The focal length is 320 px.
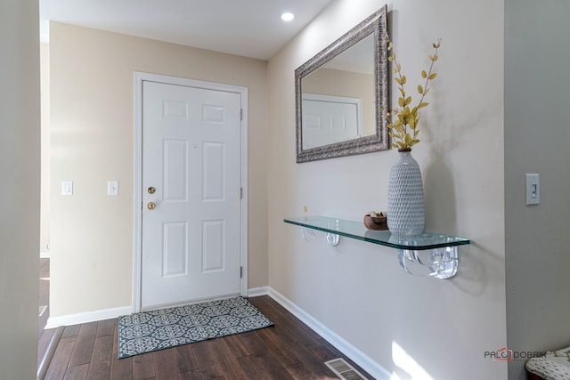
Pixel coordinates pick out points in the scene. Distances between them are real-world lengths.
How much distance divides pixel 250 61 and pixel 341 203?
1.92m

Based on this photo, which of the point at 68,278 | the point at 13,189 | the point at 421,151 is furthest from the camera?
the point at 68,278

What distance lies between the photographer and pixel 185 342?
2256 millimetres

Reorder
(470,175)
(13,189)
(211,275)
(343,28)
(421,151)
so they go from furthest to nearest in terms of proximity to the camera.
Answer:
(211,275), (343,28), (421,151), (470,175), (13,189)

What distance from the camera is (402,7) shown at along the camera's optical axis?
1.67 metres

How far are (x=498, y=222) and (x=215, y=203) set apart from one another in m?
2.39

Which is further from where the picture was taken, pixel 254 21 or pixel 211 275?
pixel 211 275

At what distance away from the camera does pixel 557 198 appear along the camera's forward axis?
1323 mm

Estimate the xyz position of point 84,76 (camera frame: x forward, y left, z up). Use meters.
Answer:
(2.62, 1.65, 0.93)

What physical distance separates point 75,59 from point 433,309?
3.11m

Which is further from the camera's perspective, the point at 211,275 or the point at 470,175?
the point at 211,275

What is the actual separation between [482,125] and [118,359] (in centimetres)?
242

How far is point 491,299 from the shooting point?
4.11 ft

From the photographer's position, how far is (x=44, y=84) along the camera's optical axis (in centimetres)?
436

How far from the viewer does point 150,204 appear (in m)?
2.84

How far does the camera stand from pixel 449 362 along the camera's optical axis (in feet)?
4.66

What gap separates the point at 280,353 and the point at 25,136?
6.07ft

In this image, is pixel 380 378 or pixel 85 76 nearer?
pixel 380 378

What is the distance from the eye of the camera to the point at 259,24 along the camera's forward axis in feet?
8.41

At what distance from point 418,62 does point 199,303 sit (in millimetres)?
2644

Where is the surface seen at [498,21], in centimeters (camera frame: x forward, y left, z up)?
(123, -82, 65)

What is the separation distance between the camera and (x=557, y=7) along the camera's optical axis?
4.41 ft

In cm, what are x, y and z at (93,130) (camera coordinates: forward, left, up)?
(265, 159, 50)
